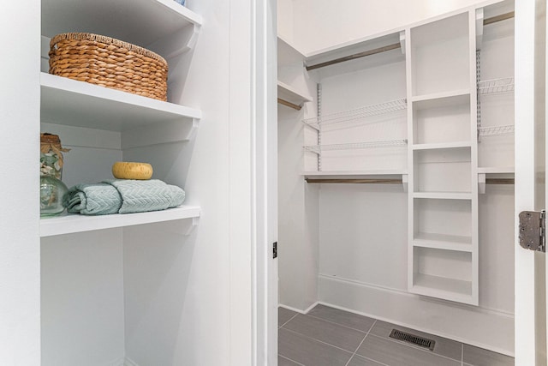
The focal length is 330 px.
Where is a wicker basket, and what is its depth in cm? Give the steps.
Location: (109, 63)
Edges: (50, 47), (166, 79)
Span in the image = √((166 − 50)² + (79 − 47)²) = 120 px
Physical span ≈ 36.5 cm
Distance from the camera = focal length × physical span / span in the image = 330 × 36.5 / 120 = 100.4 cm
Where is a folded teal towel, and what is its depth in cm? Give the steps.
Location: (122, 197)
Edges: (62, 200), (184, 194)
Span in the image = √((184 − 62)² + (200 − 194)²) = 122 px
Physical span ≈ 36.9 cm
Distance from the camera = focal length × physical span / span in the image = 330 × 36.9 / 122 = 99.8 cm
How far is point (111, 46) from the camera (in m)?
1.01
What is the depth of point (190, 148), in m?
1.24
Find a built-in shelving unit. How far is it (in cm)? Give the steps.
Location: (443, 161)
Edges: (443, 20), (443, 297)
Span in the image = 297 − 20 = 277 px
Physical span ≈ 161.9 cm
Distance from the camera = focal length × physical span / span in the image = 330 × 161.9 / 277 = 192.9 cm
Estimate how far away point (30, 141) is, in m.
0.75
